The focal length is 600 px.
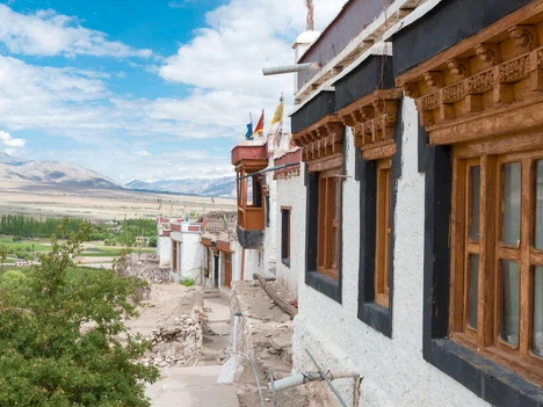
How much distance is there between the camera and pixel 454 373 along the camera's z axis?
3931 millimetres

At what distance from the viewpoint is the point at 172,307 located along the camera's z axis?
27.8 meters

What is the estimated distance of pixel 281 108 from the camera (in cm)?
1835

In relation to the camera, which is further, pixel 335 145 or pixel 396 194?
pixel 335 145

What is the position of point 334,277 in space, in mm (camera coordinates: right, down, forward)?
(780, 917, 7466)

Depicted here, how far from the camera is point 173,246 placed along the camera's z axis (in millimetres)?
38692

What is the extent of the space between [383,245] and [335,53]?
3.04 metres

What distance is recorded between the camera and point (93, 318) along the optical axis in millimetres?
6878

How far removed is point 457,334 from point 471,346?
20 centimetres

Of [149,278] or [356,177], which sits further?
[149,278]

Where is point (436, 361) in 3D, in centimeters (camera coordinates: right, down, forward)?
(114, 109, 419)

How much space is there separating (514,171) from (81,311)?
4987 millimetres

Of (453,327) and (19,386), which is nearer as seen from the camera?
(453,327)

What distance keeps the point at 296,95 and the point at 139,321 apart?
64.7 ft

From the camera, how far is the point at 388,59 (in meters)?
5.05

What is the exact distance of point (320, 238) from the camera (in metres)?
8.01

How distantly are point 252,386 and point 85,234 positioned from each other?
12.2ft

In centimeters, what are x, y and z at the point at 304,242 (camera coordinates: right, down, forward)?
(46, 55, 843)

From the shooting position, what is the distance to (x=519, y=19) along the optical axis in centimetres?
291

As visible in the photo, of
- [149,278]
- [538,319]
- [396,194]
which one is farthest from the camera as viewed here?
[149,278]

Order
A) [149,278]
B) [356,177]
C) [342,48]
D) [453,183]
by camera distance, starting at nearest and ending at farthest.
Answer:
[453,183] < [356,177] < [342,48] < [149,278]

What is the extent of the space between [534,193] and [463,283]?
3.38 ft

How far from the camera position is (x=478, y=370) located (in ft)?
11.8
